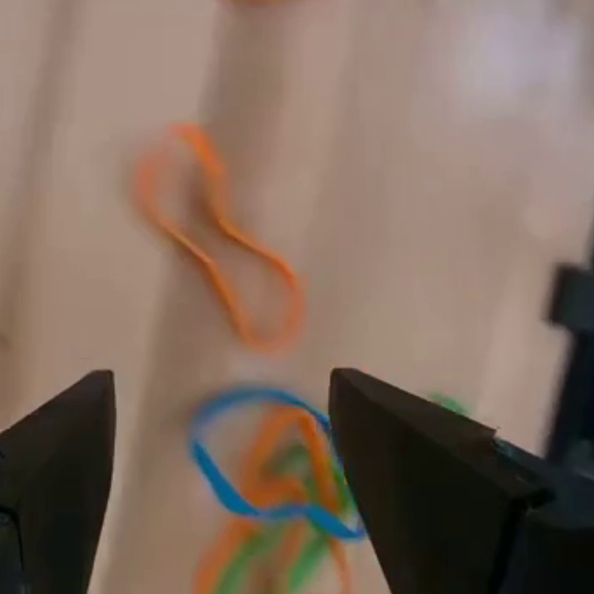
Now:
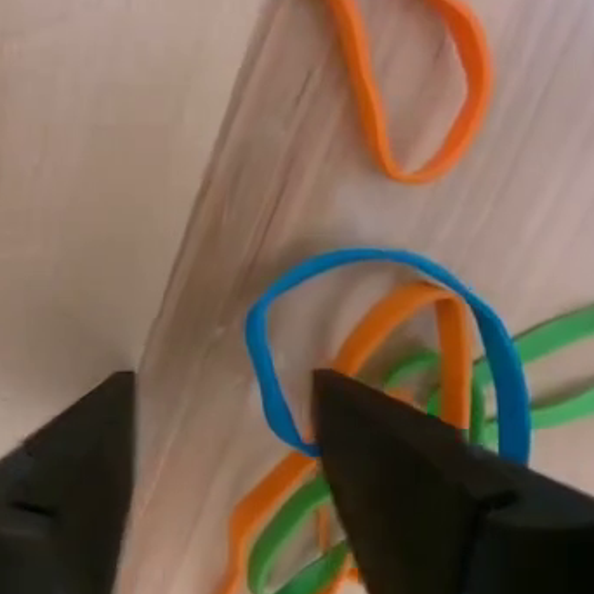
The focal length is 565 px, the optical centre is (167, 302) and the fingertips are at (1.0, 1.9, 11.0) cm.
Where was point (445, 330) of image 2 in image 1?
[308, 437]
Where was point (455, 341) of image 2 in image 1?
[316, 444]
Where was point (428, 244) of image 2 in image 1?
[286, 382]
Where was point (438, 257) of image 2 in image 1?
[293, 391]
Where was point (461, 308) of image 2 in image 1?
[313, 422]
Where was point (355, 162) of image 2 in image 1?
[234, 343]
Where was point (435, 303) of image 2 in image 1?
[298, 419]
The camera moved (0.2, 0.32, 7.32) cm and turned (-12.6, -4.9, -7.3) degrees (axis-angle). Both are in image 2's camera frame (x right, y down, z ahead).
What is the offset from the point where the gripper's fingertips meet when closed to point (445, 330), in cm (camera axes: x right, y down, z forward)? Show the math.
Match in image 1: (308, 437)
Lens distortion: small
Without the rotation = (308, 437) rotated by (12.6, 4.9, 7.3) degrees = (345, 332)
Disparity in x = 345 - 445 = -100 px
Pixels from centre = 345 - 167 = 178 px
Depth = (focal length * move right - pixels from centre * move ahead) / disparity = (565 * 0.2 - 178 * 7.32) / (-100) = (113 - 1302.96) / (-100) = -1189.96 / (-100) = 11.9 cm
Right of the camera = (x - centre x) * depth / focal length = (445 - 167) * 11.9 / 565 = 5.9 cm
Down from the camera = (y - centre y) * depth / focal length = (330 - 302) * 11.9 / 565 = 0.6 cm
From the fingertips = (right, down, depth) - fingertips = (5.9, 0.6, 11.9) - (1.0, 1.9, 11.0) = (4.9, -1.3, 0.9) cm
Is that point where the fingertips would close? maybe
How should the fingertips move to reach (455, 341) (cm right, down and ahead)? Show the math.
Match in image 1: (316, 444)
Lens distortion: small
Without the rotation = (316, 444) rotated by (12.6, 4.9, 7.3) degrees = (352, 340)
Disparity in x = 352 - 455 = -103 px
Pixels from centre = 352 - 167 = 185 px
Depth = (focal length * move right - pixels from centre * move ahead) / disparity = (565 * 0.2 - 185 * 7.32) / (-103) = (113 - 1354.2) / (-103) = -1241.2 / (-103) = 12.1 cm
Right of the camera = (x - centre x) * depth / focal length = (455 - 167) * 12.1 / 565 = 6.2 cm
Down from the camera = (y - centre y) * depth / focal length = (341 - 302) * 12.1 / 565 = 0.8 cm
From the fingertips = (right, down, depth) - fingertips = (6.2, 0.8, 12.1) - (1.0, 1.9, 11.0) = (5.2, -1.1, 1.1) cm
Is that point where the fingertips would close? no
